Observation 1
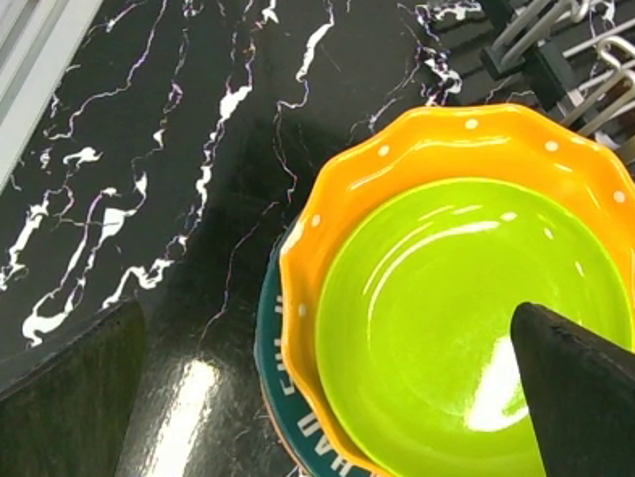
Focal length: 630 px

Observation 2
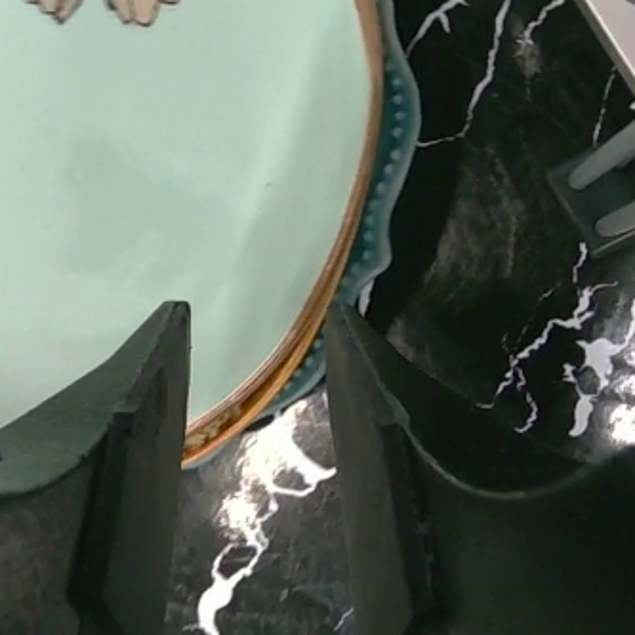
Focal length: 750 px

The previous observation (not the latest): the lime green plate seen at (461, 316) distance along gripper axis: 8 cm
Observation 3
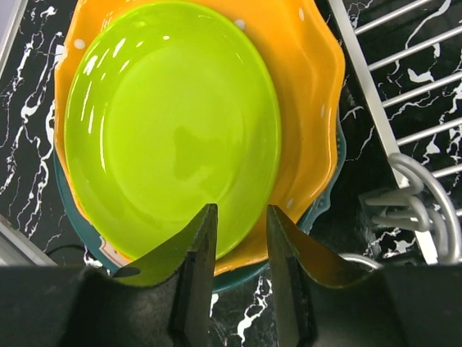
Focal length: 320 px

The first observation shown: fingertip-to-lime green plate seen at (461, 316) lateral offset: right: 6 cm
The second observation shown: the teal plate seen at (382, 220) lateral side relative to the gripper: right
